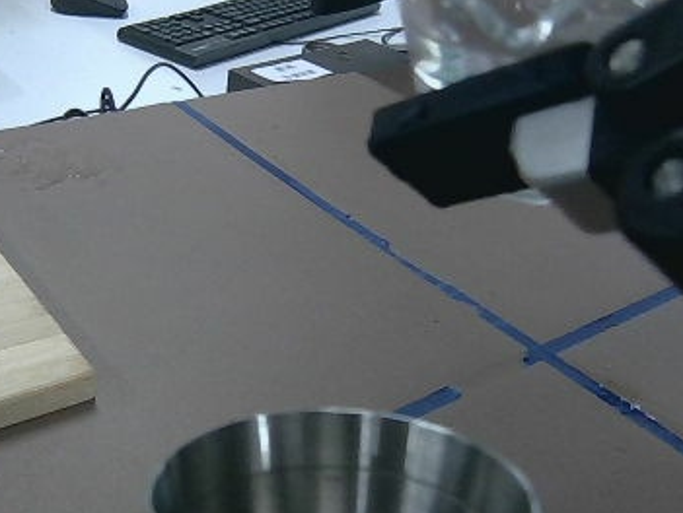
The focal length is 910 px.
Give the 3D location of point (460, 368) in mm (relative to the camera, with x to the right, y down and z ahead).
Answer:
(65, 62, 503)

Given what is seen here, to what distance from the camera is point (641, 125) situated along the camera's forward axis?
0.380 feet

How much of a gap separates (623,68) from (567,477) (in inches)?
14.00

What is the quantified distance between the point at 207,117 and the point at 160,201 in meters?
0.155

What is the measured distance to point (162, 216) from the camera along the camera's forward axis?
599 millimetres

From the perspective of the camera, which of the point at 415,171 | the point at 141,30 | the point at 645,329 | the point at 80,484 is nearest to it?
the point at 415,171

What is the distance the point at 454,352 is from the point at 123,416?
0.630 ft

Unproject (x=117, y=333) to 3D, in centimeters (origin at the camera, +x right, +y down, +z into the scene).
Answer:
(-12.1, 4.1, 47.9)

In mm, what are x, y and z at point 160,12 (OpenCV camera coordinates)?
(-262, -354, 1314)

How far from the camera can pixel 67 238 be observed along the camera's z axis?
0.556m

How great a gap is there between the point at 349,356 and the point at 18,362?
17.6 centimetres

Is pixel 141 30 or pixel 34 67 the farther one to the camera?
pixel 141 30

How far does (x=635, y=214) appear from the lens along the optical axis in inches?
4.14

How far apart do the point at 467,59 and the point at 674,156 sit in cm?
4.3

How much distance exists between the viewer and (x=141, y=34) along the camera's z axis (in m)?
1.181

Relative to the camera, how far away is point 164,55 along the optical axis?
1.159 meters

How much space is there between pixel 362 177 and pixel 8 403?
0.363 metres

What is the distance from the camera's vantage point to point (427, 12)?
0.140 metres

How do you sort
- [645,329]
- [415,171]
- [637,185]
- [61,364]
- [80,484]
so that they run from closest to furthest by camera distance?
1. [637,185]
2. [415,171]
3. [80,484]
4. [61,364]
5. [645,329]

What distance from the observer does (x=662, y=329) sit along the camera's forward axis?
1.870 feet

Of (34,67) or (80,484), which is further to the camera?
(34,67)

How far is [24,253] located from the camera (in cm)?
53.3

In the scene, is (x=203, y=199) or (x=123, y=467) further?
(x=203, y=199)
